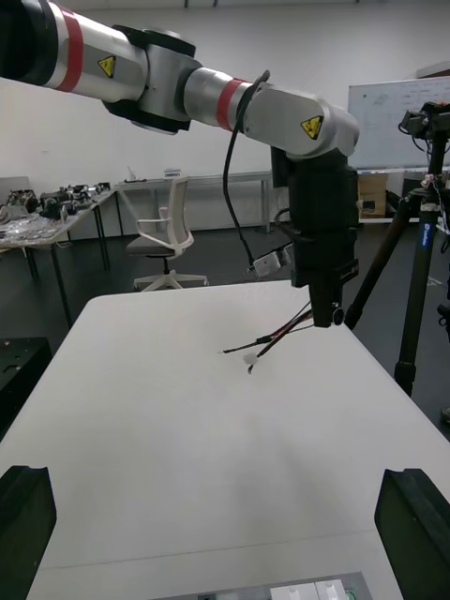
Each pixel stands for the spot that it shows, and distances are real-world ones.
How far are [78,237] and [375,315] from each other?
3505 mm

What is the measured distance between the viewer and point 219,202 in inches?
182.93

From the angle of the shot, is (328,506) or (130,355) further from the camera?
(130,355)

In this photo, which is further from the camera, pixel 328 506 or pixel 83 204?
pixel 83 204

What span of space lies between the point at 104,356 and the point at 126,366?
0.244 ft

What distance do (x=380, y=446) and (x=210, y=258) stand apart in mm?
3316

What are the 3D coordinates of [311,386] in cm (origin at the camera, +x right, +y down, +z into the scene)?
(17.6, 16.4, 70.5)

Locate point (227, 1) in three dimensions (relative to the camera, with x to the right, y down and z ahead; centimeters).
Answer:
(8.1, -319.7, 388.3)

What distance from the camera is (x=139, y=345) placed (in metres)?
0.90

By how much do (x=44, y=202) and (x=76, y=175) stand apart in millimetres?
1638

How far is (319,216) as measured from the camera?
1.331 feet

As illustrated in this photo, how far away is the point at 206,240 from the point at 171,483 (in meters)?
4.03

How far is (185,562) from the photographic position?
0.42 meters

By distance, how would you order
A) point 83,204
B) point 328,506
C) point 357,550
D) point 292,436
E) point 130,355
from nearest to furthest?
point 357,550 → point 328,506 → point 292,436 → point 130,355 → point 83,204

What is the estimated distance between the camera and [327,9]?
397.7cm

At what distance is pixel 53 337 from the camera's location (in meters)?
2.34

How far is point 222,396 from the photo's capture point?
696 millimetres

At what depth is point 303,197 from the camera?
408 mm

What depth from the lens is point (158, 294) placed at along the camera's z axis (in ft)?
3.94

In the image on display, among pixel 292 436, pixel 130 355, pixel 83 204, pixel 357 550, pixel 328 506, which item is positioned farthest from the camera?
pixel 83 204

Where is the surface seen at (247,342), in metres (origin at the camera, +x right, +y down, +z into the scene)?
(0.064, 0.099, 0.875)

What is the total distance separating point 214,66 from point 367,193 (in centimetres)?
226.8

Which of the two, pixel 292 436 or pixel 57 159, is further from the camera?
pixel 57 159
